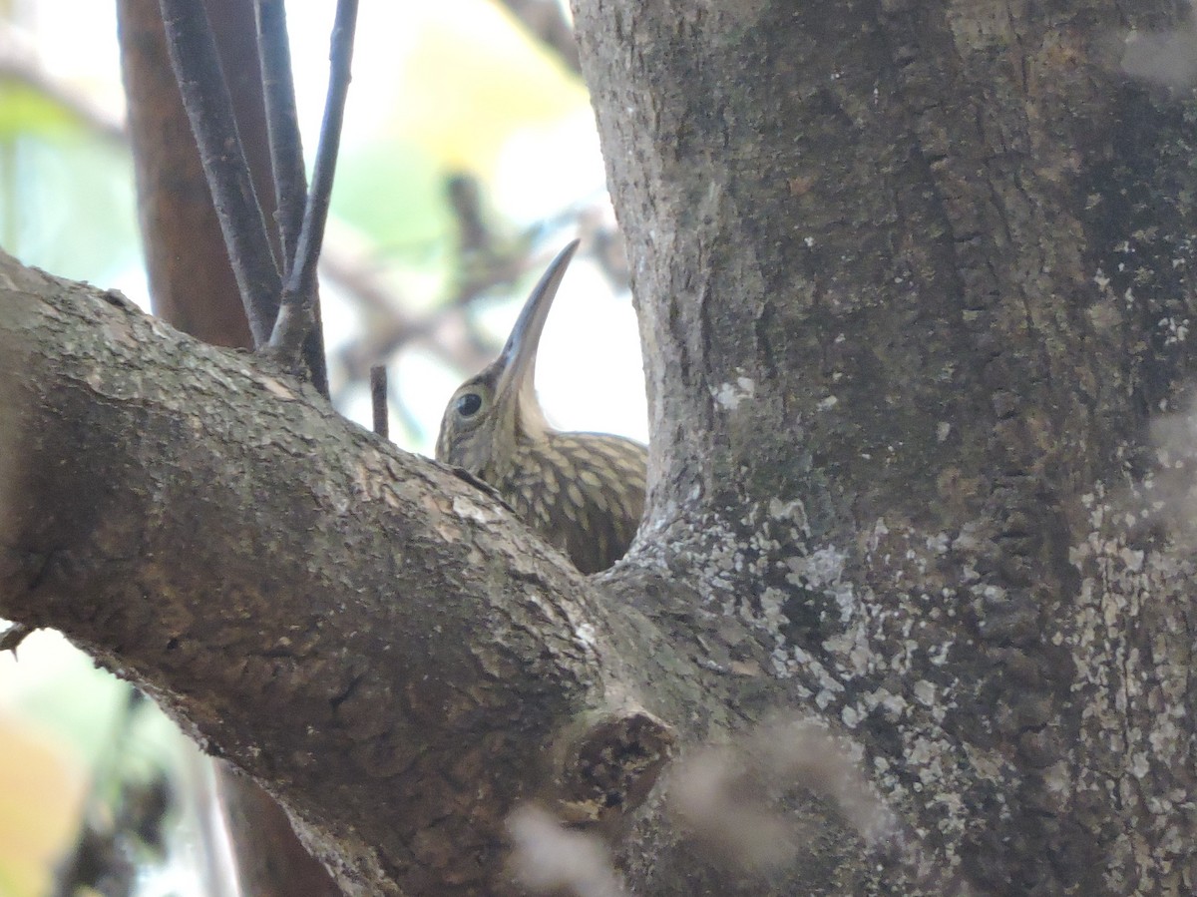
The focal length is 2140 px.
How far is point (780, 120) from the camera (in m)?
0.345
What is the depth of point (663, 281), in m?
0.357
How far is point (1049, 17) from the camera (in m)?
0.339
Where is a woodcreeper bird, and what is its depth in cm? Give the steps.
Pixel: (540, 454)
Edge pixels: (497, 358), (606, 567)
Span in pixels = √((606 − 497)² + (567 − 358)²) = 236 px
Actual span ≈ 5.7 cm
Distance = focal length × actual span / span in pixels = 2140 × 5.7 / 236 = 51.7 cm
